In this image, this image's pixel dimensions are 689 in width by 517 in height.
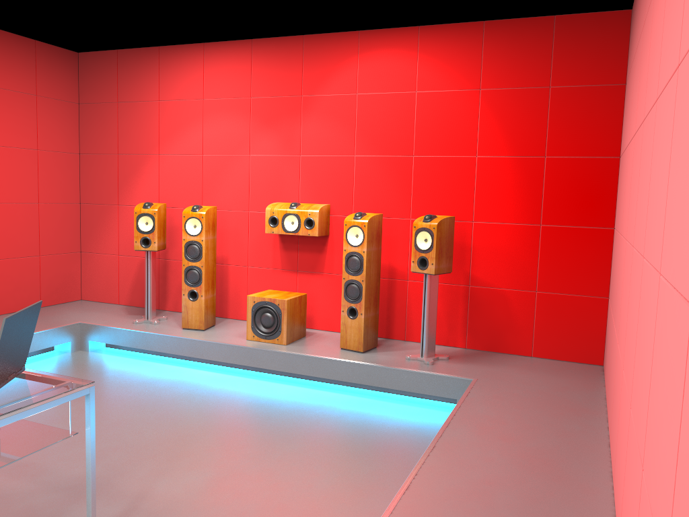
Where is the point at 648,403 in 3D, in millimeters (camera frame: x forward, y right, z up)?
(1497, 764, -364)

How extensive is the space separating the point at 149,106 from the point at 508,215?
349 cm

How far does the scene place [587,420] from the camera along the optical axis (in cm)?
324

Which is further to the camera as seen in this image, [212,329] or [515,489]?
[212,329]

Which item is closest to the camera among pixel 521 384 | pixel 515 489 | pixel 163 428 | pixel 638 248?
pixel 638 248

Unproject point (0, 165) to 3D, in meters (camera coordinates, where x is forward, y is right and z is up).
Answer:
(5.26, -3.03, 0.81)

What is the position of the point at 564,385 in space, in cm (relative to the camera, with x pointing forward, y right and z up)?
(385, 142, -82)

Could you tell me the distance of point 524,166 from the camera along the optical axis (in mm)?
4429

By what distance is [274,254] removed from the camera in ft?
17.4

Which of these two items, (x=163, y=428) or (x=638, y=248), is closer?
(x=638, y=248)

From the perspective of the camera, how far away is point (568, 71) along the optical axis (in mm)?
4258

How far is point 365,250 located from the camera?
14.4 ft

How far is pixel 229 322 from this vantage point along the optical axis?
5.39 metres

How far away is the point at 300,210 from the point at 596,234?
7.45 feet

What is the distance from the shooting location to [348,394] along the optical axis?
430cm

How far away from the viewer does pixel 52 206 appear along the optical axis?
5798 millimetres

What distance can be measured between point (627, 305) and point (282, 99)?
353cm

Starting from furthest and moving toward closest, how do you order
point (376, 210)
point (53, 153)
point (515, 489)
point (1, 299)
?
point (53, 153), point (1, 299), point (376, 210), point (515, 489)

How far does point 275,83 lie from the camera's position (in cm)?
515

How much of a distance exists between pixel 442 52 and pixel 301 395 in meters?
2.79

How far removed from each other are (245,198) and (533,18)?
9.05 feet

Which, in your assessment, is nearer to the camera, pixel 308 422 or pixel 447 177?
pixel 308 422

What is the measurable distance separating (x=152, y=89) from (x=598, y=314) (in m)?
4.37
